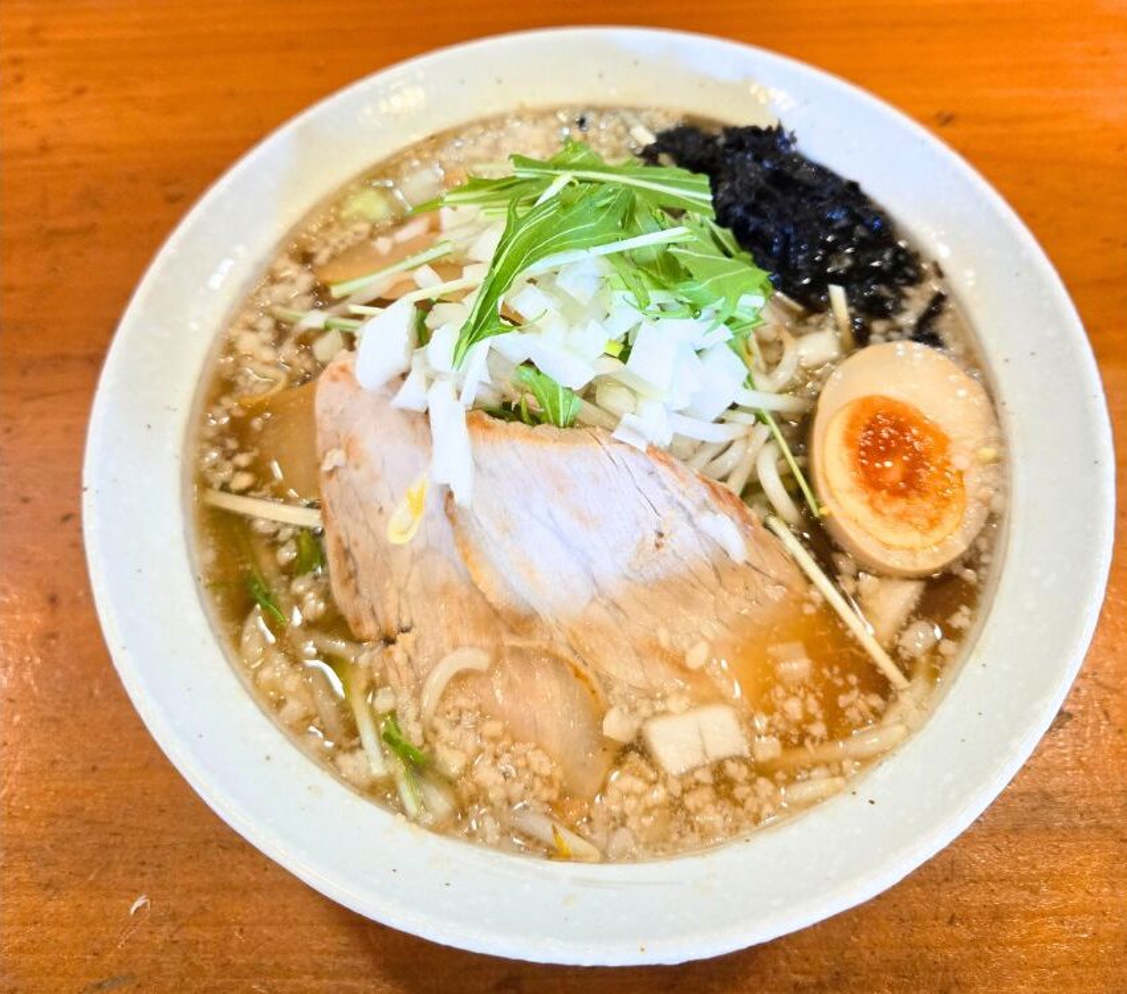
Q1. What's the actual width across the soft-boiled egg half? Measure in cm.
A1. 4.4 centimeters

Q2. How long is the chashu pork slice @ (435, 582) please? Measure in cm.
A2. 11.0 centimeters

